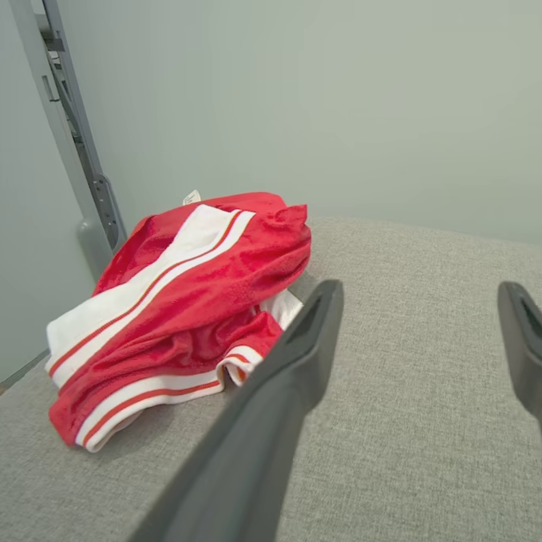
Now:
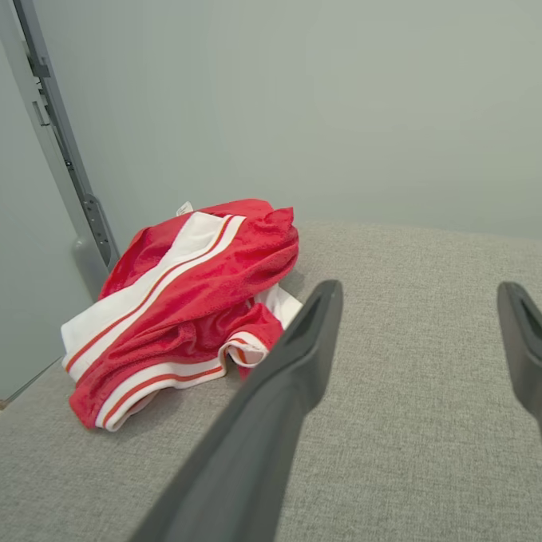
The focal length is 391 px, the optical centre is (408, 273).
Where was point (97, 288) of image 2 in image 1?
[98, 276]
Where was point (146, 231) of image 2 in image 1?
[150, 220]
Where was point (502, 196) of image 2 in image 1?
[524, 200]
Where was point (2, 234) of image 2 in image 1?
[4, 212]
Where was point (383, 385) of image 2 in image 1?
[398, 413]
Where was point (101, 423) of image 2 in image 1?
[82, 441]
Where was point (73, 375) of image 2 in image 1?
[56, 381]
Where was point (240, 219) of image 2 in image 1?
[249, 215]
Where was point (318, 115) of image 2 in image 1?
[338, 104]
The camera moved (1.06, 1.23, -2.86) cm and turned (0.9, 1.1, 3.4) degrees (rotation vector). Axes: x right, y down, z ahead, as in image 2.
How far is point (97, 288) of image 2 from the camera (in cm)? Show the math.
Same point in image 1: (98, 276)
Lens distortion: too large to triangulate
Depth by eye ~ 66.4 cm
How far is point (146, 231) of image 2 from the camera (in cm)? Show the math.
Same point in image 1: (150, 220)
Lens distortion: small
Corrected for the turn = (150, 220) rotated by (-0.9, -1.1, -3.4) degrees = (137, 241)
Parallax in y = 241 - 231 = 10 px
Pixels from centre = 241 - 273 = -32 px
Depth = (focal length * move down - pixels from centre * move ahead) / parallax = (391 * 1.23 - (-32) * (-2.86)) / 10 = (480.93 - 91.52) / 10 = 389.41 / 10 = 38.9 cm
